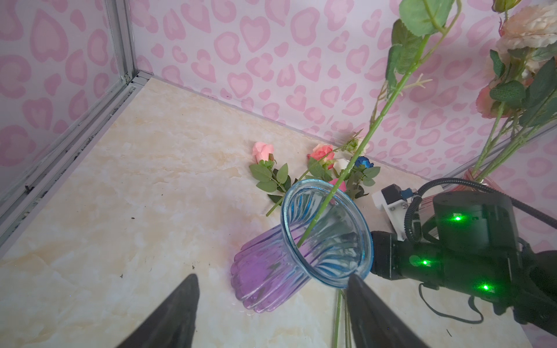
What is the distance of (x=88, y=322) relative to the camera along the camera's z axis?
9.62 inches

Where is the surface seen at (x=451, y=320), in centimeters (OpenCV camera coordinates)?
(42.3, 32.0, 45.4)

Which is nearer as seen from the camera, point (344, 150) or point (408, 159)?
point (344, 150)

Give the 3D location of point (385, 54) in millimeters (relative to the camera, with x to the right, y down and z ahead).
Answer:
(295, -287, 501)

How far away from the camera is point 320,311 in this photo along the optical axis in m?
0.36

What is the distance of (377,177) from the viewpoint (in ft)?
2.20

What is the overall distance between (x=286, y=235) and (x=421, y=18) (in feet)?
0.63

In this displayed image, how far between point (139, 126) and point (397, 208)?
0.54m

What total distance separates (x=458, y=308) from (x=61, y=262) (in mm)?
806

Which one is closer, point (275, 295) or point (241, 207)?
point (275, 295)

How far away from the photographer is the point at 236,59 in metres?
0.52

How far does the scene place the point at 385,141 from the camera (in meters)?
0.70

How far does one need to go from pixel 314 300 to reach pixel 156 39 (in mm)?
667

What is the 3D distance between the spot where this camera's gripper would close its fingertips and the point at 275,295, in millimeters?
190

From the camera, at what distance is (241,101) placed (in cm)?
61.0

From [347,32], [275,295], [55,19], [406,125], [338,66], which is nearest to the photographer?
[275,295]

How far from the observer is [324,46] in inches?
19.39

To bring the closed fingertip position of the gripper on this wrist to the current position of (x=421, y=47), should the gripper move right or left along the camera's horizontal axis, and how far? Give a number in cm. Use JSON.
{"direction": "right", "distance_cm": 11.8}

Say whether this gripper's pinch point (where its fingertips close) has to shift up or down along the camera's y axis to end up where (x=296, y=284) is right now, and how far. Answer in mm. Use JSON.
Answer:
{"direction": "down", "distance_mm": 71}

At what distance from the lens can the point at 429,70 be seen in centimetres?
52.4

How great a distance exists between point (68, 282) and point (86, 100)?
375mm

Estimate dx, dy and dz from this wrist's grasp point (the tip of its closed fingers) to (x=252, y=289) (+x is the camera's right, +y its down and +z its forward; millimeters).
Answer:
(-26, 101, 179)

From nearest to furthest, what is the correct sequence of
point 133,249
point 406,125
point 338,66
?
point 133,249, point 338,66, point 406,125

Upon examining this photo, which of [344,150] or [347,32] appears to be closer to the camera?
[347,32]

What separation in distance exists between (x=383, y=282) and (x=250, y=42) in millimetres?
624

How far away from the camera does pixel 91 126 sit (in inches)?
16.40

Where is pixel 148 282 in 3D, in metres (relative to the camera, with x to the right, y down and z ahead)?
(-0.182, 0.150, 0.288)
